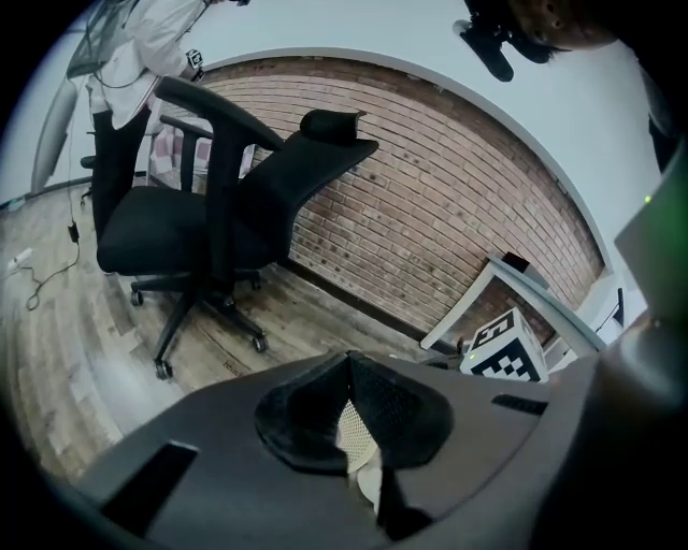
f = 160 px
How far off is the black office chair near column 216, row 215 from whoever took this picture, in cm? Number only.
24.5
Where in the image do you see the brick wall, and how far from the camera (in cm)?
column 430, row 204, 76.4 cm
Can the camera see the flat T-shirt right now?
no
